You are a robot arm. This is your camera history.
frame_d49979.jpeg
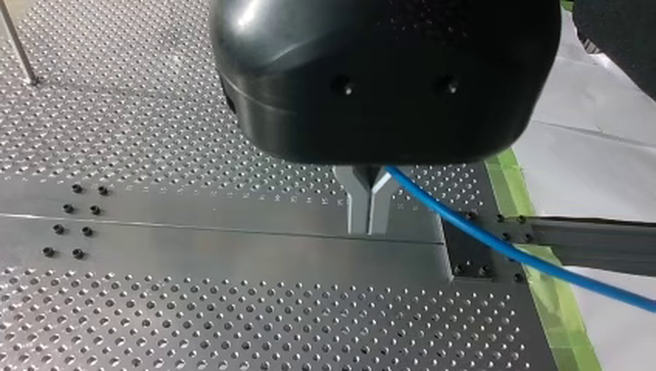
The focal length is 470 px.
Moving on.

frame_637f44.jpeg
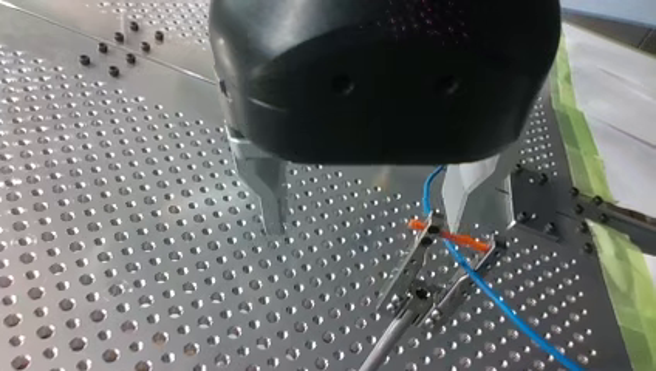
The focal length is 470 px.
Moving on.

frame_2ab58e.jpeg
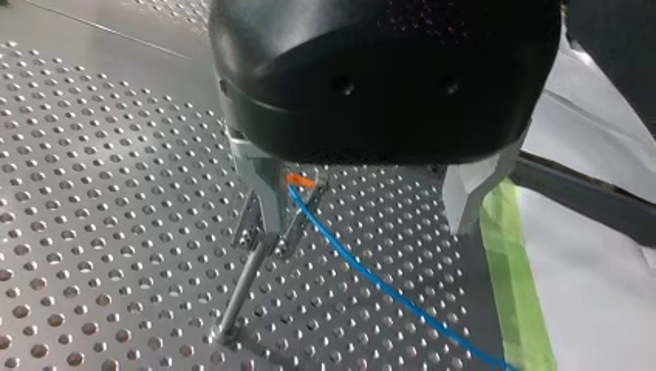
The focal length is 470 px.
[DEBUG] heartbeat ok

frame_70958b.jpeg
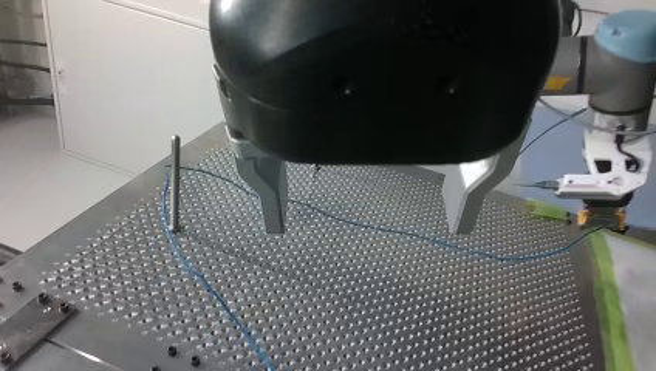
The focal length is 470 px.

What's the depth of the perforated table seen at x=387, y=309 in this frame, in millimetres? 666
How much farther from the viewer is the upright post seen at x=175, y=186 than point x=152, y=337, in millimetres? 126
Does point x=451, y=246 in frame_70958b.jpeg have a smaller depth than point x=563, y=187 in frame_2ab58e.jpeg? no
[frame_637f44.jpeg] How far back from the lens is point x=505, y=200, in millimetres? 492
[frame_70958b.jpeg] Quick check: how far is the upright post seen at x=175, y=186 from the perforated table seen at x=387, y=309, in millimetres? 351
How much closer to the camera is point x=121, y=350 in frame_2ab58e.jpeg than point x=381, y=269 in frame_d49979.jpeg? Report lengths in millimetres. 256
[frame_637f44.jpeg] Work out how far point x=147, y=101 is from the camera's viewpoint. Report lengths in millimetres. 444
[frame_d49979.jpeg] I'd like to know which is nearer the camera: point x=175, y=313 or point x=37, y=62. point x=175, y=313
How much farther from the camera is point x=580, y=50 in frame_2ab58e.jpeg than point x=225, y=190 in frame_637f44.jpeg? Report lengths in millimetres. 604
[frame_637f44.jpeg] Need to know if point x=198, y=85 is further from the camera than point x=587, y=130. no
